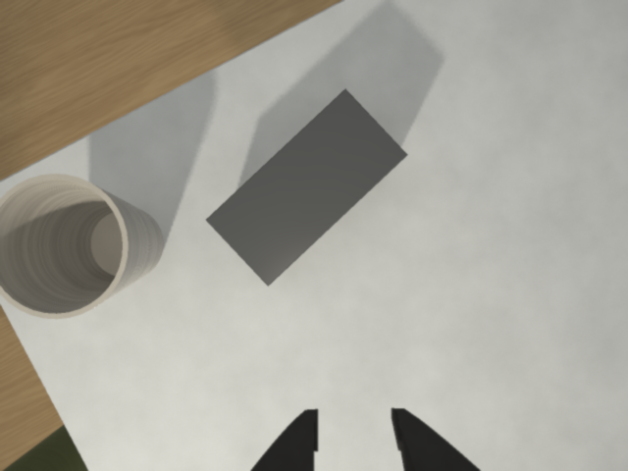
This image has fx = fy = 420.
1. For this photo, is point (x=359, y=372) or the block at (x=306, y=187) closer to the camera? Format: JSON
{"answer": "block at (x=306, y=187)"}
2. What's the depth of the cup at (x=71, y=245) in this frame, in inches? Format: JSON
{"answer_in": 11.6}
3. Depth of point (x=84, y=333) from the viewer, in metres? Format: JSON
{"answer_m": 0.319}
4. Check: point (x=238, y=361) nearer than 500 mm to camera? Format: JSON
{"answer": true}
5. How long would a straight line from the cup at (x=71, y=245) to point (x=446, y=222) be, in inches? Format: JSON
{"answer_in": 10.8}
